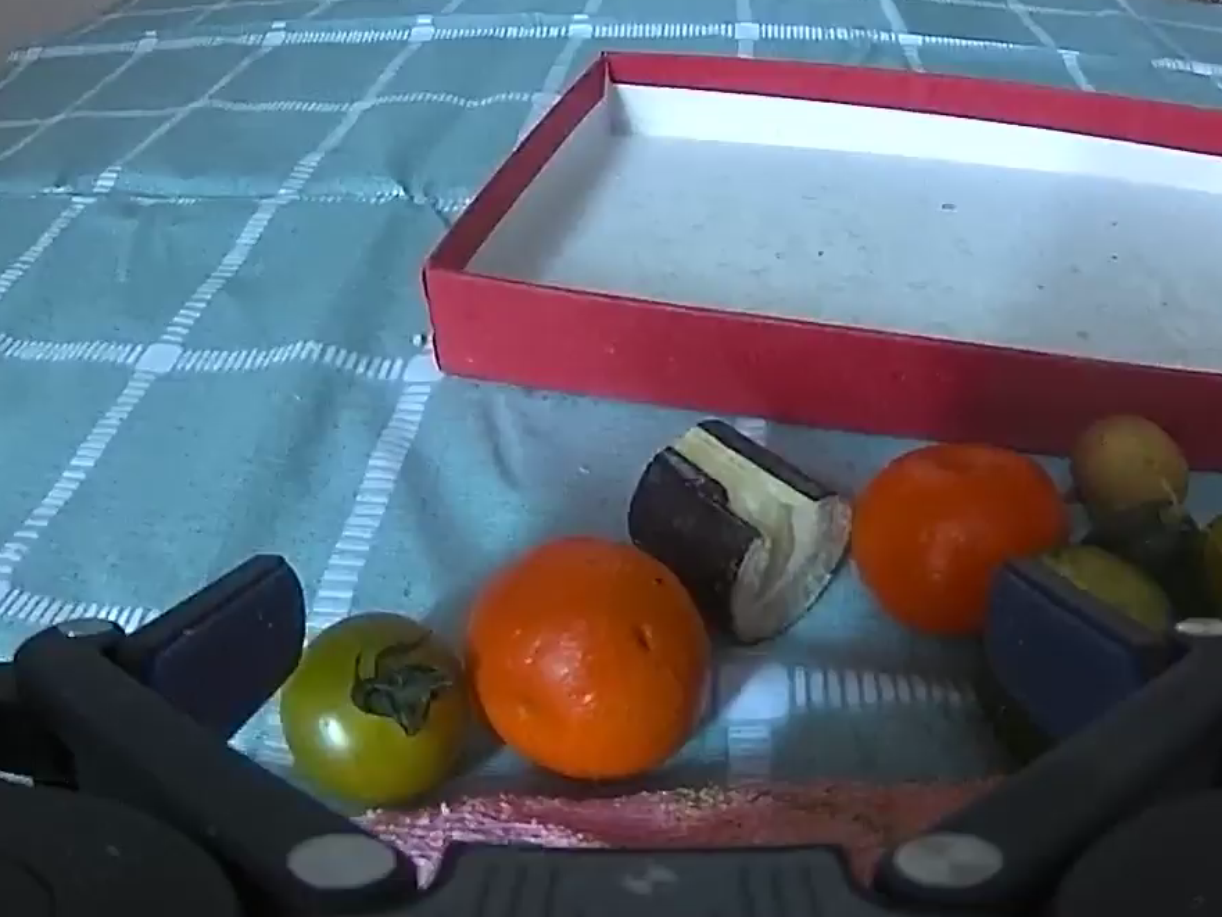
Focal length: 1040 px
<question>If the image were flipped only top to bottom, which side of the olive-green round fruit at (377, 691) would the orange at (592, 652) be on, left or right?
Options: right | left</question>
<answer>right</answer>
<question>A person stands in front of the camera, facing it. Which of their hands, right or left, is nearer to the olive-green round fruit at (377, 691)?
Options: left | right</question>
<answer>right</answer>
